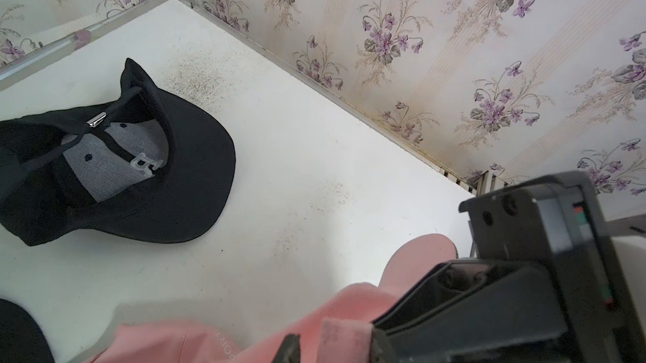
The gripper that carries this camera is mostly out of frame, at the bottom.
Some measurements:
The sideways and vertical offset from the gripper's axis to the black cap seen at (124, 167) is 27.0 cm left and 6.2 cm down.
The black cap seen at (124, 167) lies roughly 39.1 cm from the fingertips.
